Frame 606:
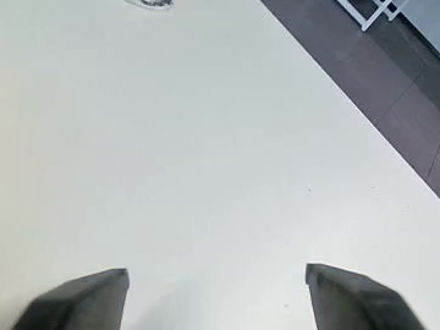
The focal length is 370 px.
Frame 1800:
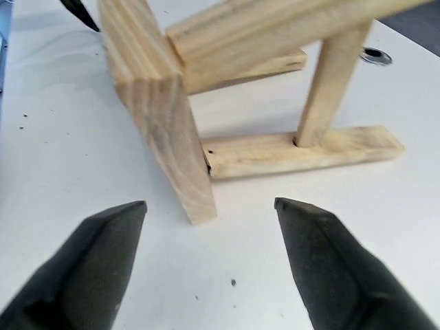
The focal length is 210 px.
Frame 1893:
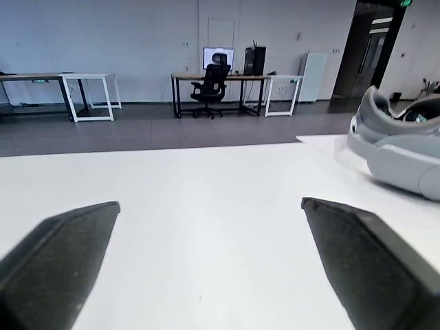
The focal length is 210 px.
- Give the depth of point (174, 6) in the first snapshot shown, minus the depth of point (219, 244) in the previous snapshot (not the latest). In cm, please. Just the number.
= 11.9
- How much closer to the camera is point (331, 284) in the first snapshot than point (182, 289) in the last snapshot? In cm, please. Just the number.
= 9.6
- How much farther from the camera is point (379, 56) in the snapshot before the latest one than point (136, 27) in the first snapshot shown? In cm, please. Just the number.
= 7.7
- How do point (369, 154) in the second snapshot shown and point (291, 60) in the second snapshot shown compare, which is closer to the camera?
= point (369, 154) in the second snapshot shown
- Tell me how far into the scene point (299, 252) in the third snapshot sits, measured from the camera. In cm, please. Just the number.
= 21.4
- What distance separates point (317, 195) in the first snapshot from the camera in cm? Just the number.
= 24.1
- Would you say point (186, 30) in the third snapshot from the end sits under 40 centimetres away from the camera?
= yes
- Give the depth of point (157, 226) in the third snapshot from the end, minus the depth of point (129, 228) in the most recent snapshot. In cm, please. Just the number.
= -7.8
